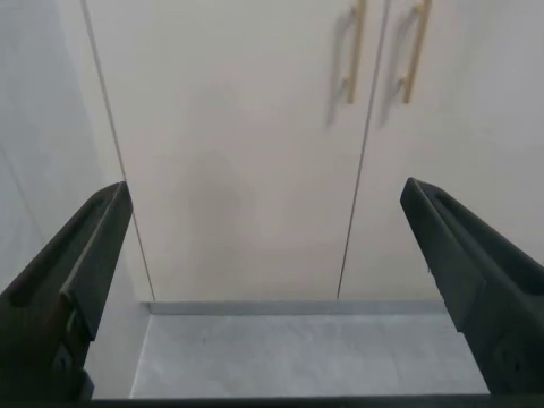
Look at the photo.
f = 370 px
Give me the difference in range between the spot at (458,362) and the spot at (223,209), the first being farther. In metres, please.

0.189 m

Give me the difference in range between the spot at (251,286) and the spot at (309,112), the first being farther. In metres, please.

0.195 m

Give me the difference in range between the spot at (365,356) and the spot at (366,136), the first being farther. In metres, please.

0.231 m

